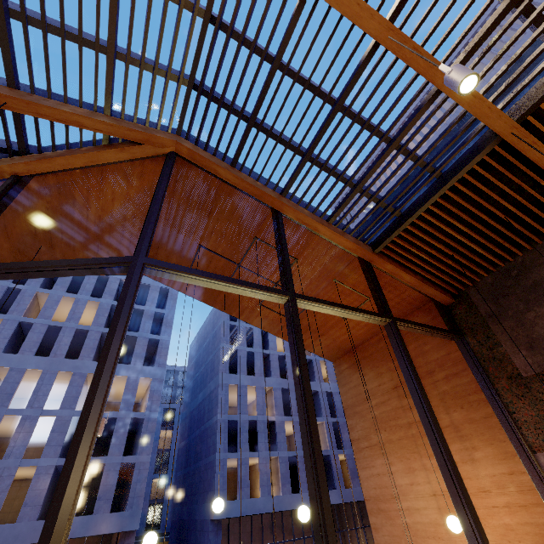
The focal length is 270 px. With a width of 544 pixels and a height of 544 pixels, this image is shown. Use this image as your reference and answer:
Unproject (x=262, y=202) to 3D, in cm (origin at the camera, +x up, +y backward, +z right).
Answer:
(135, -529, -19)

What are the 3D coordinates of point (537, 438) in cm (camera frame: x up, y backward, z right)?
(-255, -418, 408)

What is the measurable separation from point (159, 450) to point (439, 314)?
49407 mm

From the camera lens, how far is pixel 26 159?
4082 millimetres

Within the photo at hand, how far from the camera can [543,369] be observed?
4.30 metres

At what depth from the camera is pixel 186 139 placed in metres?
4.70

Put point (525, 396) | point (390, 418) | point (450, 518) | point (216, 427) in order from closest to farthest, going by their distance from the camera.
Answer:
point (450, 518) → point (525, 396) → point (390, 418) → point (216, 427)

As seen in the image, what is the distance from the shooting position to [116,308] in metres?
2.66

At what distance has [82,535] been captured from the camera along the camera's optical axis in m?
17.1

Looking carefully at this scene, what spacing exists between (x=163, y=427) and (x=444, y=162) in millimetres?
51987

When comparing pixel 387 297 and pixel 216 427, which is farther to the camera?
pixel 216 427

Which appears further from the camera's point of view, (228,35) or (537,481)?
(537,481)

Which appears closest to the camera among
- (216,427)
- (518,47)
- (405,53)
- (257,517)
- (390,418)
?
(405,53)

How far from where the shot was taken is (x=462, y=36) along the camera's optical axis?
328cm

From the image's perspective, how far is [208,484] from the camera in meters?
23.0

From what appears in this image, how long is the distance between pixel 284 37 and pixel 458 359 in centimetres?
628

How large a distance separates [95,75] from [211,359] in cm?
3072

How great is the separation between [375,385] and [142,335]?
24645 millimetres

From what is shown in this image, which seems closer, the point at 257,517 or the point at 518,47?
the point at 518,47

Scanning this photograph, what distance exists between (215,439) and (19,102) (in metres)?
26.7

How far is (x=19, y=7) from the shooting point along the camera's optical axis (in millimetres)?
3127

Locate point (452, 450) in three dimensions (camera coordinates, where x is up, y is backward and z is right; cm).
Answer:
(-339, -515, 342)

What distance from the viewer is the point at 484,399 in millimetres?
4891
